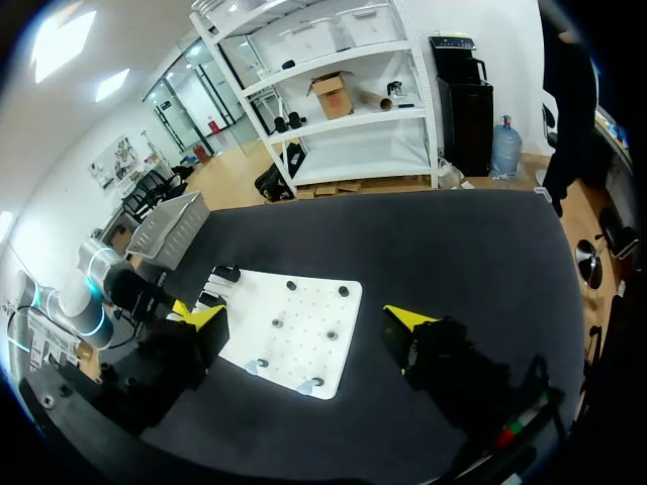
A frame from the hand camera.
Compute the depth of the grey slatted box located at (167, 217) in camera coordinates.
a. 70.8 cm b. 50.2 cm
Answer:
a
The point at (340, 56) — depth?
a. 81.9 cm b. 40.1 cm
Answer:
a
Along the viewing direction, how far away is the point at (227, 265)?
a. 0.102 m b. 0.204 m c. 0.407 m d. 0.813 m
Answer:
c
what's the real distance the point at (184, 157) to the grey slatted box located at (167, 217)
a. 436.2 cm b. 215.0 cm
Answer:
a
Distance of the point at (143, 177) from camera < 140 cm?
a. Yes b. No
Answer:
b
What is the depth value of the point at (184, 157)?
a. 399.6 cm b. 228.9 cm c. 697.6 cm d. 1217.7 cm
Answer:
a
